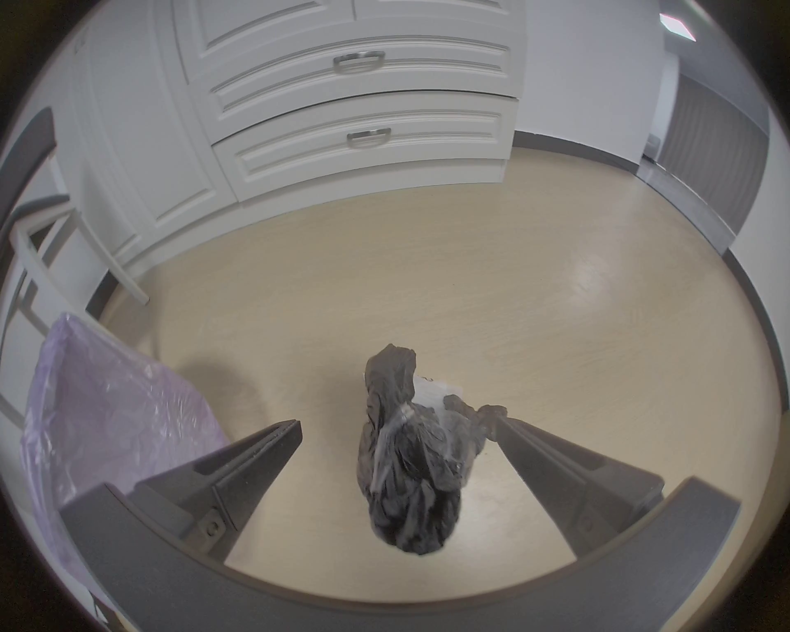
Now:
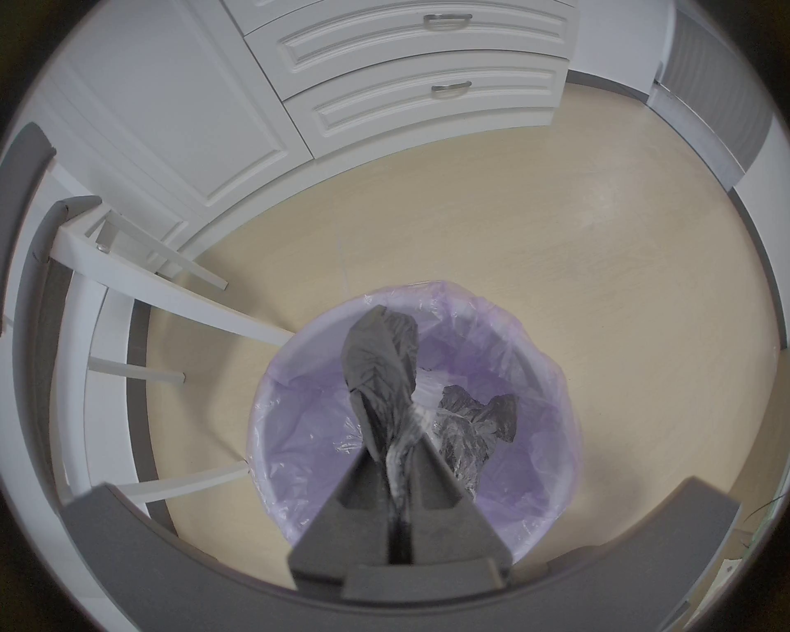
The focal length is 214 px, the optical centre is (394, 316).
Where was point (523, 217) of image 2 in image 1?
[406, 277]
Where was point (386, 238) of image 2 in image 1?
[253, 287]
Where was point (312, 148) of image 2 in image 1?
[236, 191]
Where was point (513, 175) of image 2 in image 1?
[422, 228]
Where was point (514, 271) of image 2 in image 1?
[355, 345]
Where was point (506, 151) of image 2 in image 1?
[429, 205]
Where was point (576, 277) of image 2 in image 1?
[456, 366]
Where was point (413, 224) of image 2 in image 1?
[281, 276]
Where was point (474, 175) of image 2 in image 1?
[374, 229]
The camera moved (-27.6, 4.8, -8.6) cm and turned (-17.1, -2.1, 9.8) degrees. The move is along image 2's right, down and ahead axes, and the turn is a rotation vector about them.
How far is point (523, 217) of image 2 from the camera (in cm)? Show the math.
In image 1: (406, 277)
Lens distortion: too large to triangulate
Depth by eye ≈ 40.7 cm
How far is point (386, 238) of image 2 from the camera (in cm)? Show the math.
In image 1: (253, 287)
Lens distortion: too large to triangulate
Depth by eye ≈ 45.6 cm
